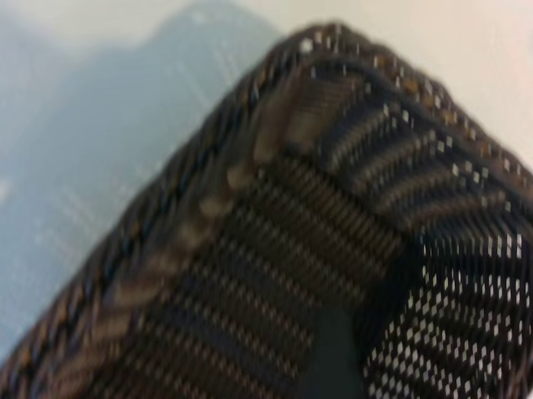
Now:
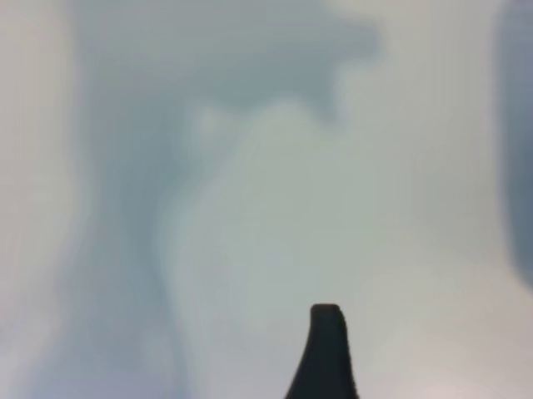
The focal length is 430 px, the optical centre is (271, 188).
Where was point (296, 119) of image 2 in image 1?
out of view
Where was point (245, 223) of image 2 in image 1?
out of view
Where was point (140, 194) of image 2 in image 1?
out of view
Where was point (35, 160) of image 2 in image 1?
out of view
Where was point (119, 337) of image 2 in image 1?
out of view
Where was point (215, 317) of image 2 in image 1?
out of view
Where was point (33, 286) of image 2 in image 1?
out of view
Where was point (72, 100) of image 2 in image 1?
out of view
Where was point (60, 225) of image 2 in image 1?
out of view
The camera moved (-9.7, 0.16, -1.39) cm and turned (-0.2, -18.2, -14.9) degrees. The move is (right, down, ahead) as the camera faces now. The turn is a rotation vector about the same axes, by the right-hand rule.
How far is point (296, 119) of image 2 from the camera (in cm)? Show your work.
Match in image 1: out of view, so can't triangulate
Estimated depth ≈ 28.5 cm
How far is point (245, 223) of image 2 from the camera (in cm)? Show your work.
Match in image 1: out of view, so can't triangulate
Estimated depth ≈ 28.9 cm
